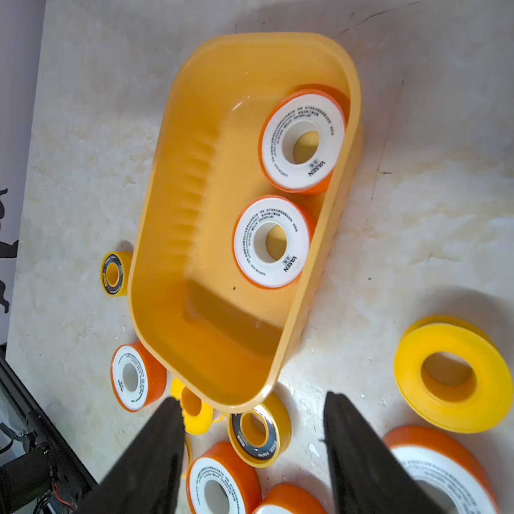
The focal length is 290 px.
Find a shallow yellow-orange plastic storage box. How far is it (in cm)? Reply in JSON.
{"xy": [219, 329], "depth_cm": 28.9}
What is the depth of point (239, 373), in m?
0.24
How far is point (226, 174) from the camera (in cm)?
29.2
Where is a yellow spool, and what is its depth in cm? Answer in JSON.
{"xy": [467, 407], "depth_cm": 16.5}
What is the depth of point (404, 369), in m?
0.18
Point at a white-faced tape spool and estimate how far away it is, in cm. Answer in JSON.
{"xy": [270, 213], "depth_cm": 24.0}
